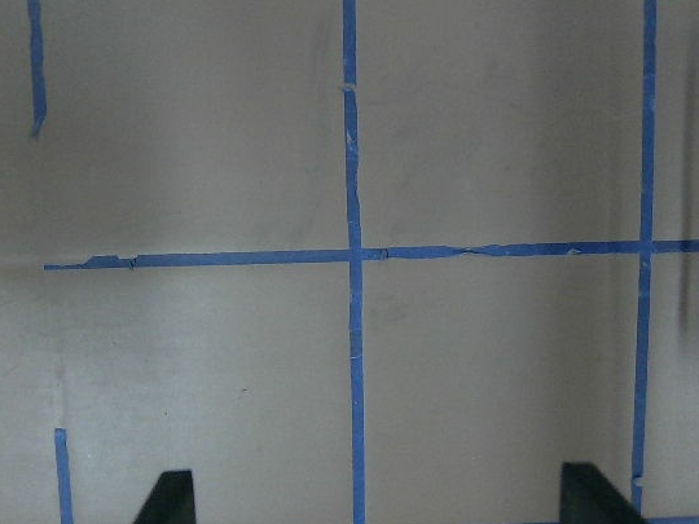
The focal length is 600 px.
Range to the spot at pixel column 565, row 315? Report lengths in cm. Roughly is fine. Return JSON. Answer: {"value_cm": 50}
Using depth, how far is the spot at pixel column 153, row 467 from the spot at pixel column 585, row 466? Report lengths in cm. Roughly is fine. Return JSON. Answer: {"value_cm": 43}
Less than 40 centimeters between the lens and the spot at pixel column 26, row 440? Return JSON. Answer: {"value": false}
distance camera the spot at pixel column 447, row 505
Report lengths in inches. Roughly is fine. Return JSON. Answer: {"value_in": 20}
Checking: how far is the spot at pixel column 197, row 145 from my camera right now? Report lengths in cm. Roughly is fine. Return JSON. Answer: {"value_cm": 47}
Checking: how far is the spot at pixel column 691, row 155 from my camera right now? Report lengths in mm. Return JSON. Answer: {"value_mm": 496}
